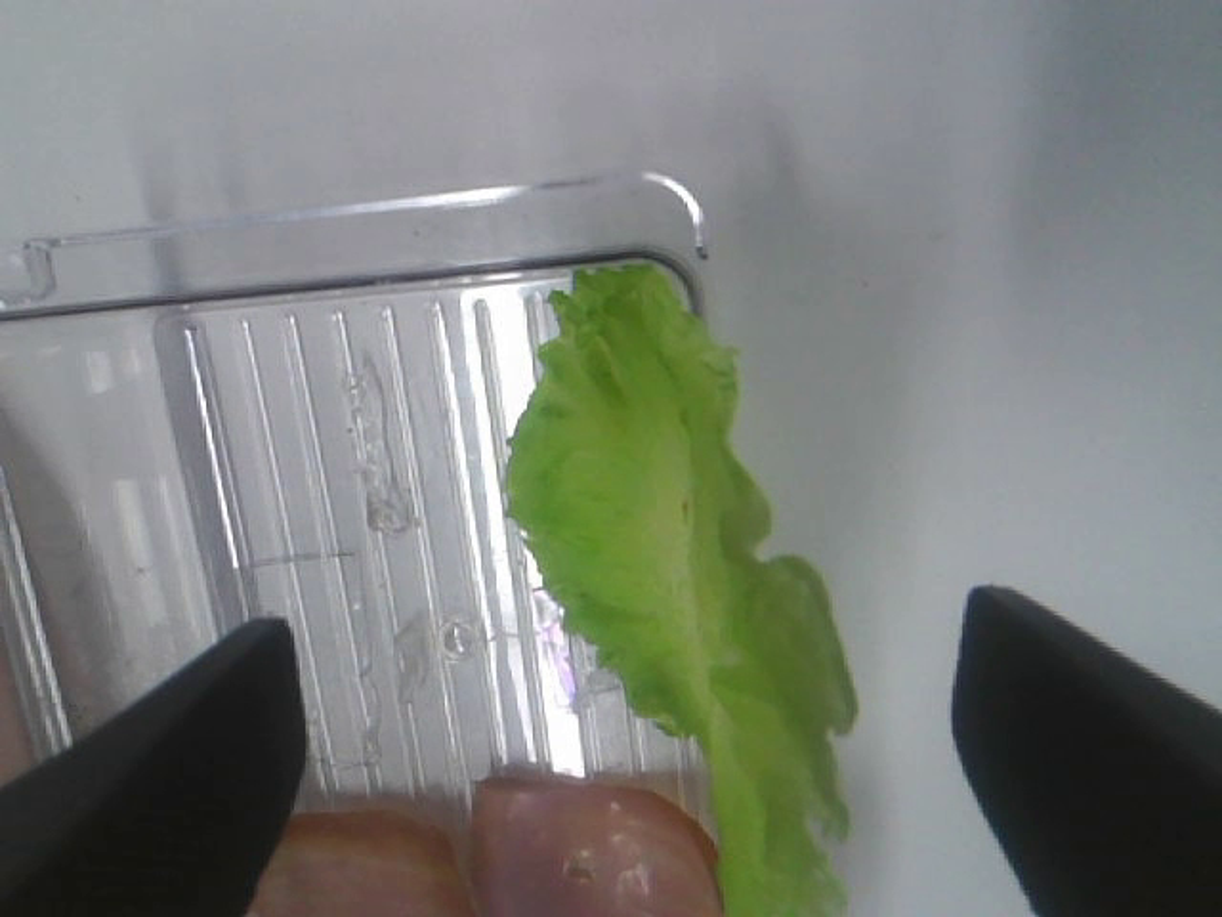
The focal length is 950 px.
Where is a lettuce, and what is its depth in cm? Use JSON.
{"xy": [659, 575], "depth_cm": 19.7}
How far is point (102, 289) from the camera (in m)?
0.21
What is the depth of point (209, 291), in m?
0.21
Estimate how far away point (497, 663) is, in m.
0.22
